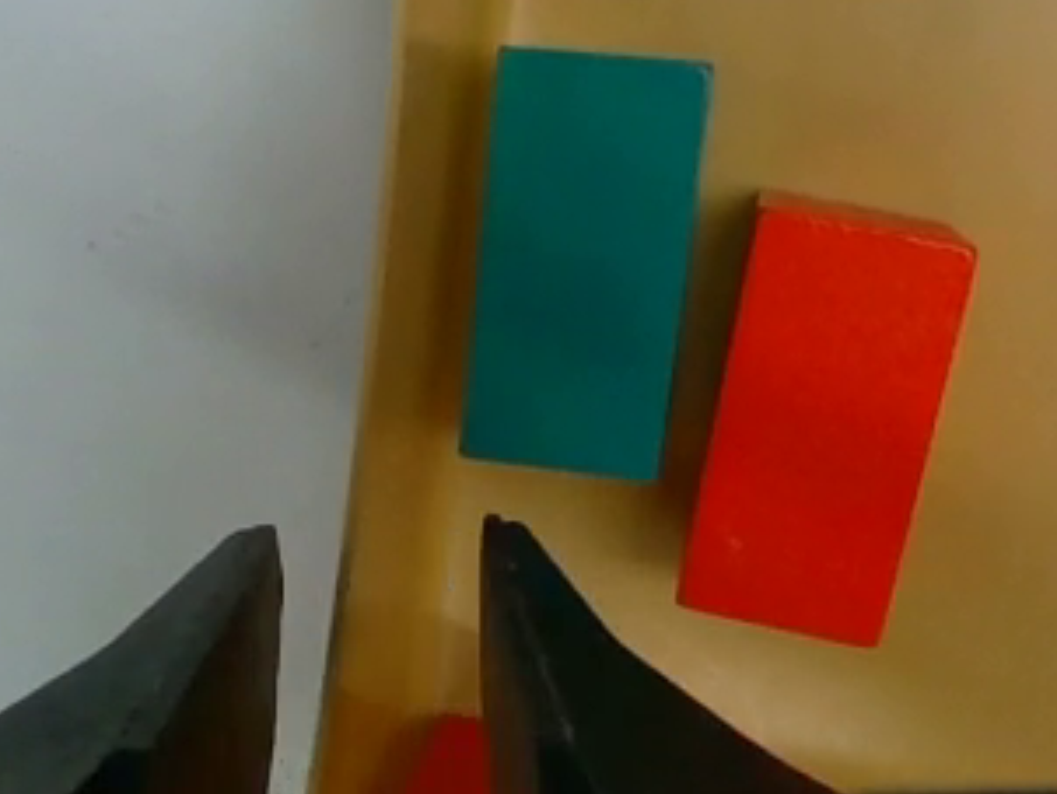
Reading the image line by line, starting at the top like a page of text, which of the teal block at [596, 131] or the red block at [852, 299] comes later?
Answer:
the red block
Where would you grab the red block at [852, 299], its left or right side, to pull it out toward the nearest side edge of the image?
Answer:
right
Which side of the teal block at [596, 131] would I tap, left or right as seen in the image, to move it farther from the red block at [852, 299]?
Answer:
right
